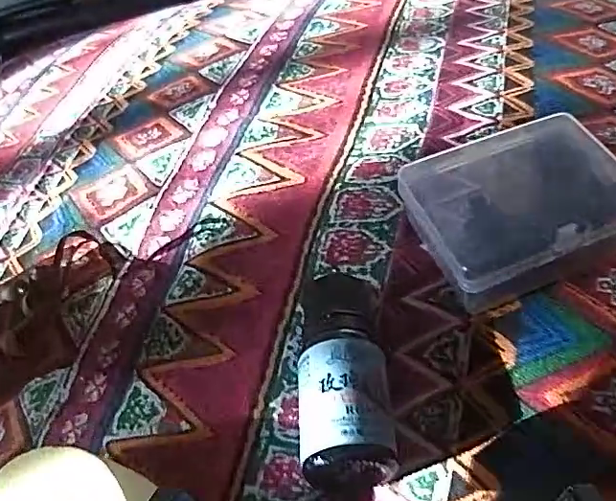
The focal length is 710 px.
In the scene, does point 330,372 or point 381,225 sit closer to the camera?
point 330,372

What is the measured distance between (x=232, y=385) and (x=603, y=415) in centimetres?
10.8

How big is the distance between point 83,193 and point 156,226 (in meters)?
0.057

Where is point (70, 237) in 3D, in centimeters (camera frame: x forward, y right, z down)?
(24.4, -10.4, -0.8)

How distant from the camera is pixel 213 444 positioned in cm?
16.3

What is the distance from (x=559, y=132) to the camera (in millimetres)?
182

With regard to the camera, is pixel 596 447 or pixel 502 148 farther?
pixel 502 148

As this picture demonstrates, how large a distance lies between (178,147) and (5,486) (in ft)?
0.545

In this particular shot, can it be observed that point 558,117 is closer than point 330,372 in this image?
No

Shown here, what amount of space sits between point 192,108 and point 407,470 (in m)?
0.208

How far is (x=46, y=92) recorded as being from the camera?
1.201 feet

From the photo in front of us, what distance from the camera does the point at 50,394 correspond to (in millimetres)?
192

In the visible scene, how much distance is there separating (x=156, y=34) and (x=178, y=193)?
0.186m

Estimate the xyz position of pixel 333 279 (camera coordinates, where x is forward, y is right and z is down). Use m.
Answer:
(0.176, 0.008, 0.009)

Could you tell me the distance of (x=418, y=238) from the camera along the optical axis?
0.193 metres

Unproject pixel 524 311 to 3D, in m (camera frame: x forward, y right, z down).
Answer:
(0.165, 0.063, 0.017)

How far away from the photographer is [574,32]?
258mm

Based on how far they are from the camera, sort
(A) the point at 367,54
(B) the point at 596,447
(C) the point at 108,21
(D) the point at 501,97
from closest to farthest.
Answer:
(B) the point at 596,447 → (D) the point at 501,97 → (A) the point at 367,54 → (C) the point at 108,21

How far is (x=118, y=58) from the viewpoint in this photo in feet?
1.191

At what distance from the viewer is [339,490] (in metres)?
0.145

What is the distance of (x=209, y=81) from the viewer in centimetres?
30.0

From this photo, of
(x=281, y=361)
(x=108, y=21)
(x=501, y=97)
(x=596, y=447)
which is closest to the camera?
(x=596, y=447)

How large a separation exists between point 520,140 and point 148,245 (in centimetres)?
14.2
